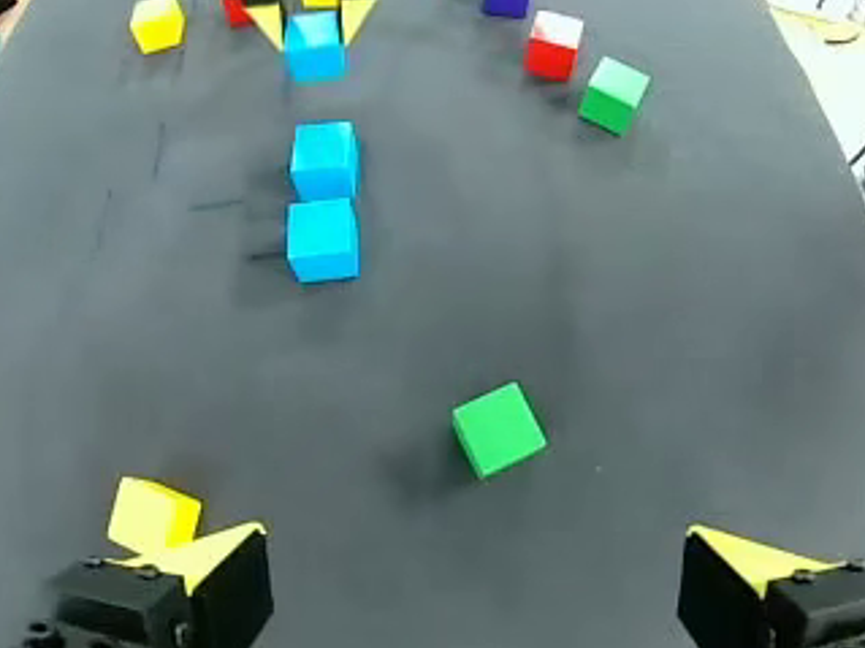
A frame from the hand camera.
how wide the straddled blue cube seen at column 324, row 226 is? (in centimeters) 3.2 centimetres or so.
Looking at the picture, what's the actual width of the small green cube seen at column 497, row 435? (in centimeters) 3.1 centimetres, roughly.
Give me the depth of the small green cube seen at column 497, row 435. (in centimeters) Roughly 23.0 centimetres from the viewpoint.
